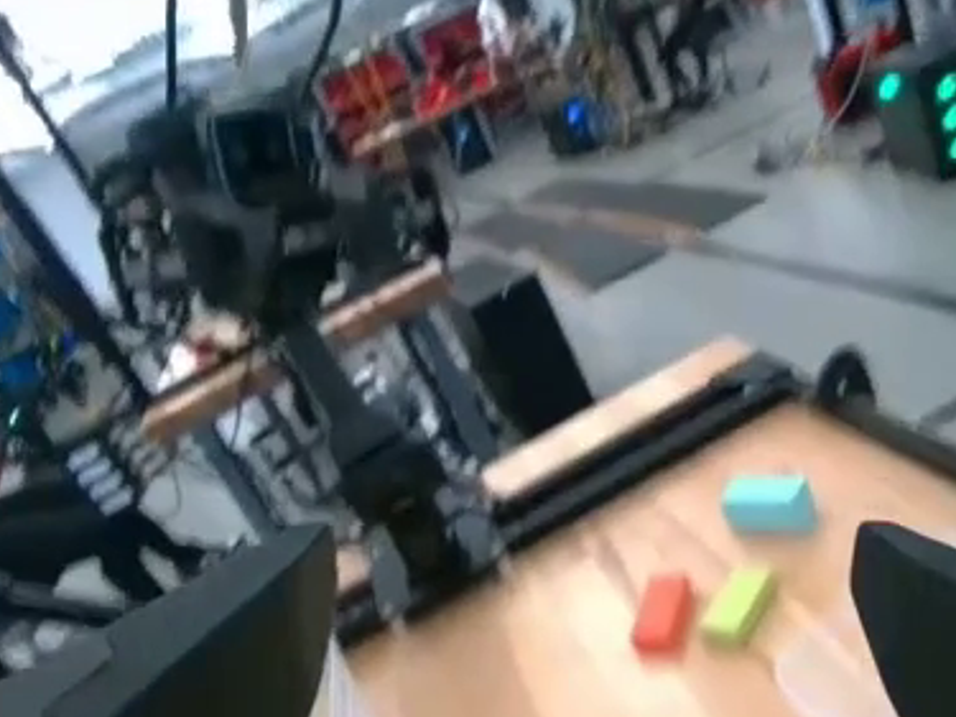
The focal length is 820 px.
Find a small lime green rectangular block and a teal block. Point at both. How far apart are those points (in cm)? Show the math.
Small lime green rectangular block: pixel (732, 613), depth ≈ 54.4 cm
Teal block: pixel (768, 503), depth ≈ 60.8 cm
Offset across the image ≈ 7.8 cm
Depth offset = 60.8 − 54.4 = 6.4 cm
Total distance = √(offset across the image² + depth offset²) = √(7.8² + 6.4²) = 10.1 cm
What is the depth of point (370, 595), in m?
0.755
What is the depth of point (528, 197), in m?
5.929
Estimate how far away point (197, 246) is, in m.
0.446
